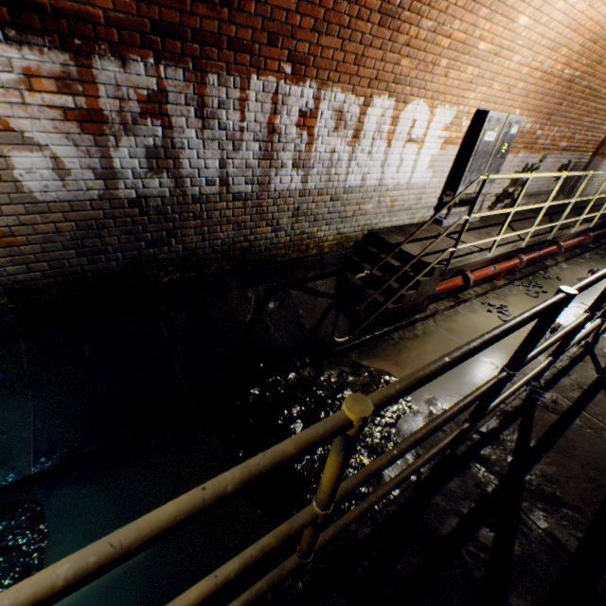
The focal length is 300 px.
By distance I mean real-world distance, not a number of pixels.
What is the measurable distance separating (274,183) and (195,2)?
1705 millimetres

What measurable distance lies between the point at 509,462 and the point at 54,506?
3311 millimetres

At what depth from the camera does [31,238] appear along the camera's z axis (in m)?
2.75

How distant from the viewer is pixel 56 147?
2.50 m

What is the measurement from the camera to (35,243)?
2787 mm

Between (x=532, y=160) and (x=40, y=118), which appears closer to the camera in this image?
(x=40, y=118)

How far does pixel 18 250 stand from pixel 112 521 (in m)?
2.45

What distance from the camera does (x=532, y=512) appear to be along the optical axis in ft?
5.74

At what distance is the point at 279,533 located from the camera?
902 millimetres

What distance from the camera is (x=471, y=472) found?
74.8 inches

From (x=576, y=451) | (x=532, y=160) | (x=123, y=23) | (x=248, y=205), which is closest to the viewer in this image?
(x=576, y=451)

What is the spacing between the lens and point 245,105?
10.2ft

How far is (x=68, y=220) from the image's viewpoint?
9.27 feet

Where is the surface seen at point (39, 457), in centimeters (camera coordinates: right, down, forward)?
(-214, 125, 246)

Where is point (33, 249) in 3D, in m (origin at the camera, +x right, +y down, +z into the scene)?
(-2.49, -0.49, 2.80)

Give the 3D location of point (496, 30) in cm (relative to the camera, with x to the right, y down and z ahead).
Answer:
(254, -357, 398)

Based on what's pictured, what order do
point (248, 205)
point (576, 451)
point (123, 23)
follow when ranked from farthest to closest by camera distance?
point (248, 205) > point (123, 23) > point (576, 451)

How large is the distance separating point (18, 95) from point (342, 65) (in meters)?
2.98

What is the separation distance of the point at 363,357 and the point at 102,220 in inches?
132

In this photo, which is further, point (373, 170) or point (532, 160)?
point (532, 160)

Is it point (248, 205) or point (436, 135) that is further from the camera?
point (436, 135)

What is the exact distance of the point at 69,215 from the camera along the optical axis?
2.81m

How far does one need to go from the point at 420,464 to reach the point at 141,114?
11.3 feet
